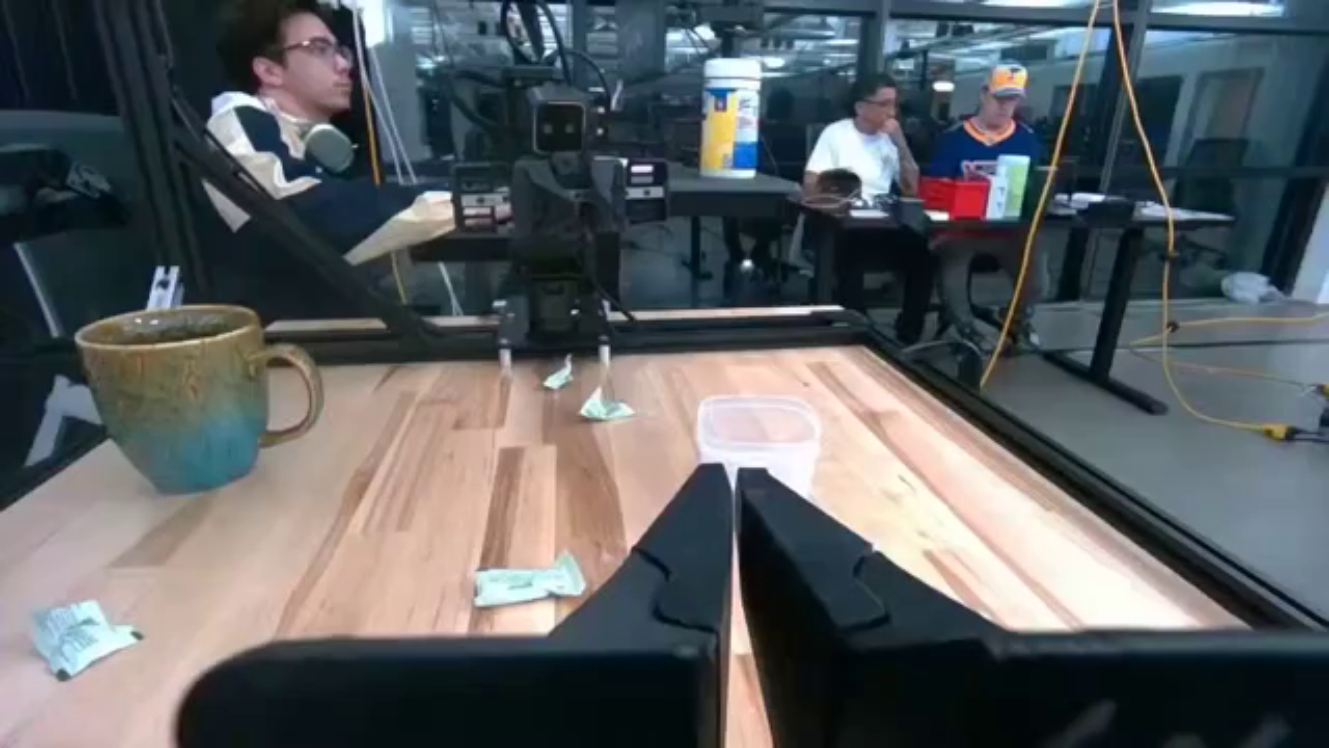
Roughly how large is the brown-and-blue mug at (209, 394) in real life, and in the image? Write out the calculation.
True size ≈ 12.8 cm
Endpoints: (180, 306), (237, 478)
Size in the image = √((237 − 180)² + (478 − 306)²) = 181 px
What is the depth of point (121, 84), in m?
0.605
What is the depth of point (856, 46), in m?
3.491
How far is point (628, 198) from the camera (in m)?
0.604
